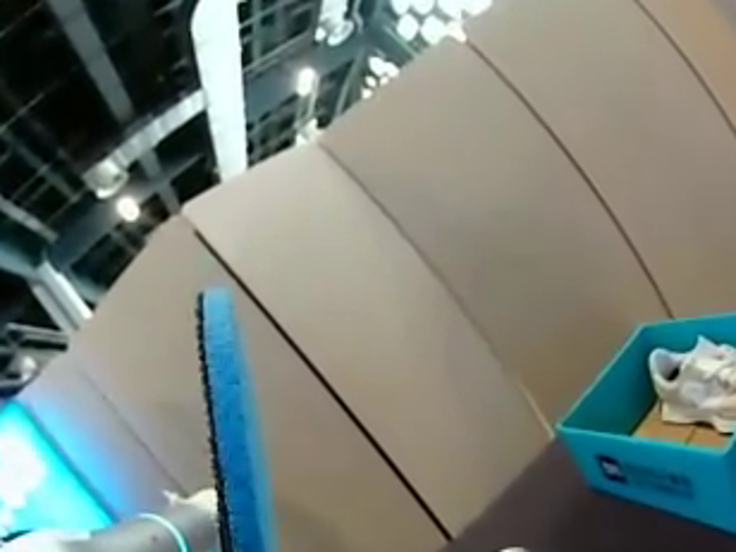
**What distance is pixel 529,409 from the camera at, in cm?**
212 cm.

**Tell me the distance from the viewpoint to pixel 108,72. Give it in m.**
4.38 m.

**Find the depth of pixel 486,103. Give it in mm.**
2030 mm.

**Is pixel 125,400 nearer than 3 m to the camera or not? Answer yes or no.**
Yes.

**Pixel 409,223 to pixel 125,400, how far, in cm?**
137 cm.

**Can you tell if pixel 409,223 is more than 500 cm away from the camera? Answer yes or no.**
No.

